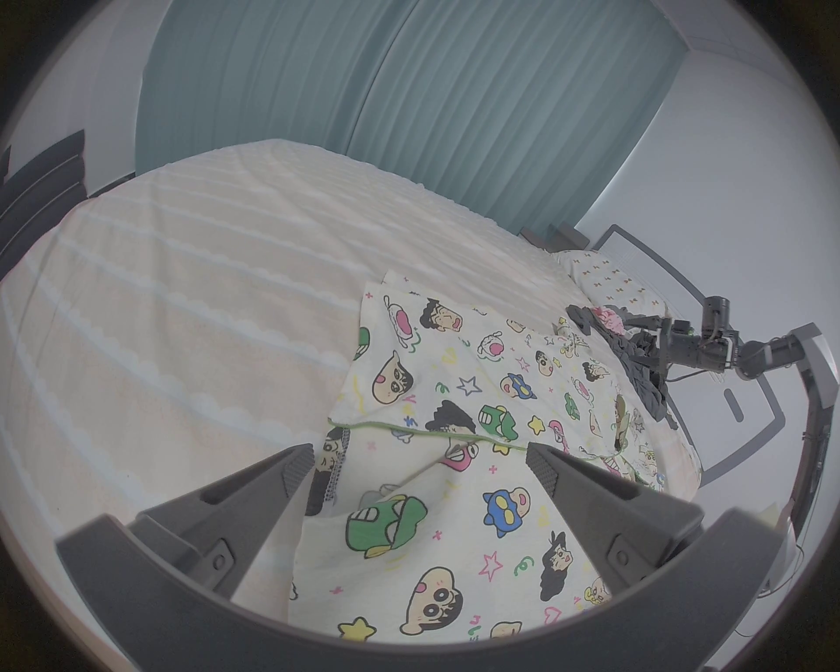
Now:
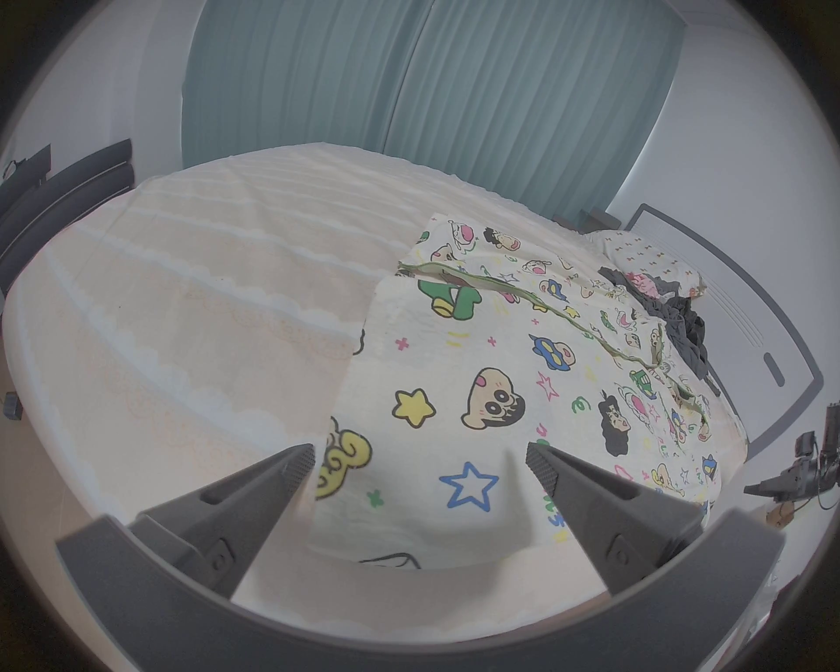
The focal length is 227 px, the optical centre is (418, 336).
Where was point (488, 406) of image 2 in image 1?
[427, 609]
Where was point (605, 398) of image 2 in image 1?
[553, 541]
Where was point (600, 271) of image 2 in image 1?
[567, 310]
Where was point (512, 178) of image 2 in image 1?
[483, 188]
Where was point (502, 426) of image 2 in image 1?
[437, 628]
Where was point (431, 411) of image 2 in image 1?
[371, 631]
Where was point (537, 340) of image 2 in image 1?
[491, 498]
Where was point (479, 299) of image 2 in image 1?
[425, 508]
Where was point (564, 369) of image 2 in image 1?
[515, 528]
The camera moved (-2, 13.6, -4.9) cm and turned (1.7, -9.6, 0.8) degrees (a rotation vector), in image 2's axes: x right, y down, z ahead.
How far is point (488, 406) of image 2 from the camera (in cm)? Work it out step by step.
Match in image 1: (427, 609)
Lens distortion: too large to triangulate
Depth ~ 12.8 cm
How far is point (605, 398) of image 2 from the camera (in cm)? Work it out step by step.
Match in image 1: (553, 541)
Lens distortion: too large to triangulate
Depth ~ 16.6 cm
